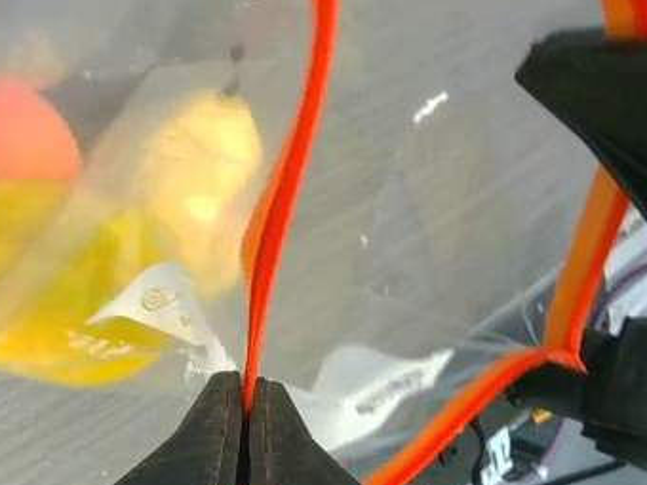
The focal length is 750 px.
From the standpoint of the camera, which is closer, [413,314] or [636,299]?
[413,314]

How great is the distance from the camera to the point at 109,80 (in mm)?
315

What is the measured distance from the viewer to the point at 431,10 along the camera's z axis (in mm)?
452

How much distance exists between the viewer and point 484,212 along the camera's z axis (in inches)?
19.96

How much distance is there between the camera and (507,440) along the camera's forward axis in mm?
561

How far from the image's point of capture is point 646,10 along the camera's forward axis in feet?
0.64

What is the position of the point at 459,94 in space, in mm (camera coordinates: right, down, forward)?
(82, -90, 477)

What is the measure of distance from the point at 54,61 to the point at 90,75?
0.02m

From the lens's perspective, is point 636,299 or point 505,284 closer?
point 505,284

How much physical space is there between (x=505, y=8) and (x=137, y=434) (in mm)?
345

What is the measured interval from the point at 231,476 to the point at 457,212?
0.41m

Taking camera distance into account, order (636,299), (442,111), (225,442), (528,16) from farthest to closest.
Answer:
(636,299) > (528,16) > (442,111) > (225,442)

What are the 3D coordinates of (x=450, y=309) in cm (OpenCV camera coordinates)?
(8.2, 4.4, 49.7)

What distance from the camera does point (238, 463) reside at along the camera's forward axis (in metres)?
0.10

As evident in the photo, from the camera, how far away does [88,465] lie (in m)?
0.34

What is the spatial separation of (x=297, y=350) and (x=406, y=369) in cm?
9.2

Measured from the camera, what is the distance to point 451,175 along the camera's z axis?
48.1 cm

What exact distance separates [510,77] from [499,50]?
20mm

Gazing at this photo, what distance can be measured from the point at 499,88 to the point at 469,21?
5.0cm

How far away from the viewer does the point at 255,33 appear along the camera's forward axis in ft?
1.21

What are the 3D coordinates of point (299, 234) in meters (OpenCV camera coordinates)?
(-0.013, -0.004, 0.408)

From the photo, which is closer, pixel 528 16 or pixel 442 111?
pixel 442 111

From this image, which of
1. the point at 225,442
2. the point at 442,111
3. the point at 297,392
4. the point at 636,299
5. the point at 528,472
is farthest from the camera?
the point at 636,299
